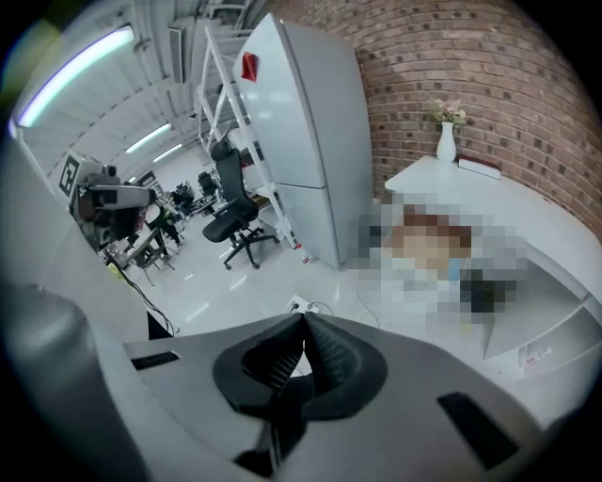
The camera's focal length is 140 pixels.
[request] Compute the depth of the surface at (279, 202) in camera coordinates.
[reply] Its depth is about 131cm.
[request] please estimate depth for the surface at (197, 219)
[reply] The depth is 358cm.
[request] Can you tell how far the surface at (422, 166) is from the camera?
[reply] Around 55cm.
